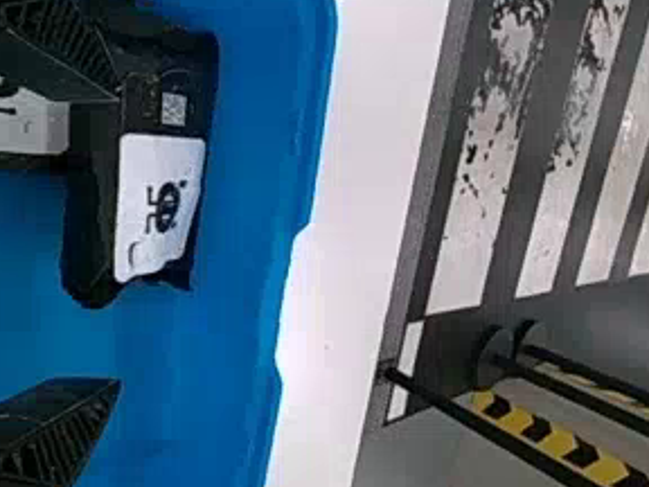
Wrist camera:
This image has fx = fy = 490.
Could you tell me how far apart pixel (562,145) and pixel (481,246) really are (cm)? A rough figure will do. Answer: Approx. 70 centimeters
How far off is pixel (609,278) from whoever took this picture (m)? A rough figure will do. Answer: Approx. 3.32 meters
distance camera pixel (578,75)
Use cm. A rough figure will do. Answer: Approx. 225 centimeters
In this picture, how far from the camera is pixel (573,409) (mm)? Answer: Approx. 2342 millimeters
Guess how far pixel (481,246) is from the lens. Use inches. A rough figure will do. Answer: Approx. 82 inches
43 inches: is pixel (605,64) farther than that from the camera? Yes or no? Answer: Yes
